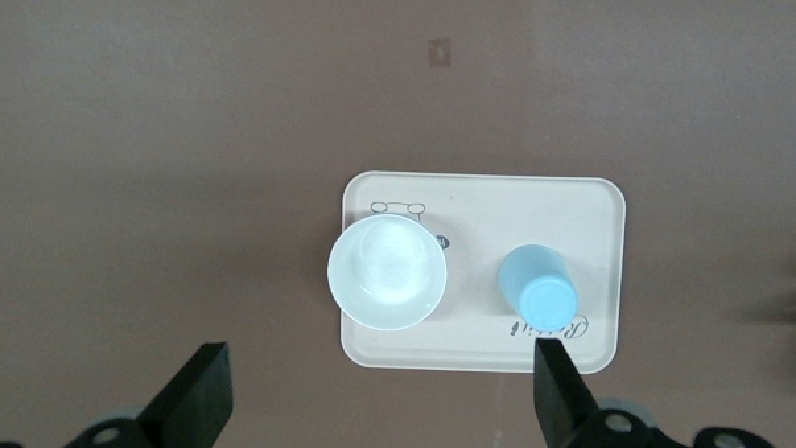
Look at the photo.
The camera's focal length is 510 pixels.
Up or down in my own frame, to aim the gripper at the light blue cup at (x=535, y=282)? Down.
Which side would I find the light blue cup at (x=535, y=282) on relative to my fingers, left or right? Right.
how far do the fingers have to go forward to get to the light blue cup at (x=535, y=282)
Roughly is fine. 0.31 m.
